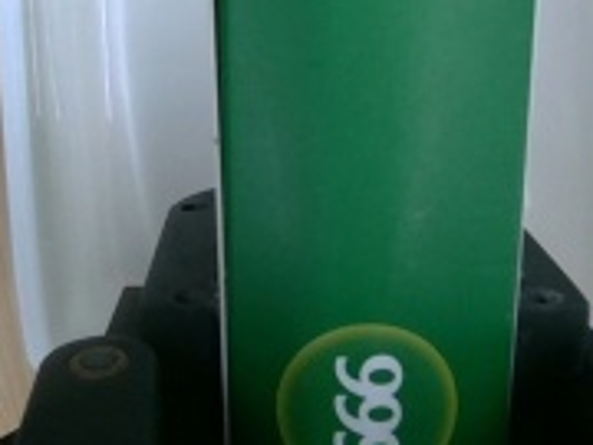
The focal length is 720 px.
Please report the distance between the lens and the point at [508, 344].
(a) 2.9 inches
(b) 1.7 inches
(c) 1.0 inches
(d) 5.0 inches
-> a
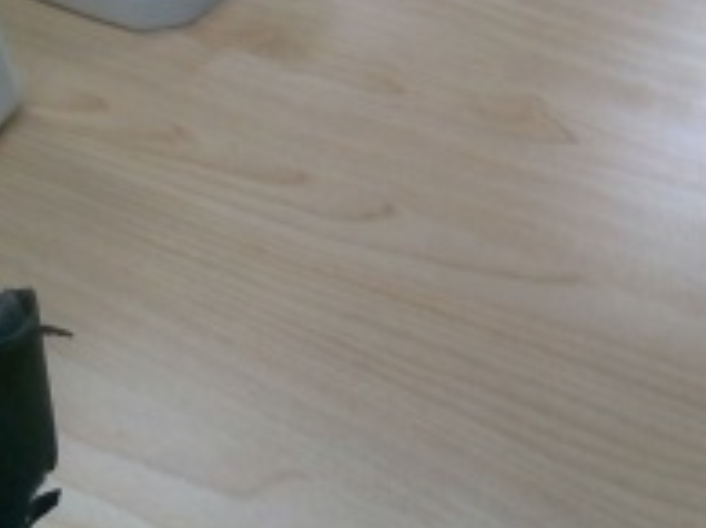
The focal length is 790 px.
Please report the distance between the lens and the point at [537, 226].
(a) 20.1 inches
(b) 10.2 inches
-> b
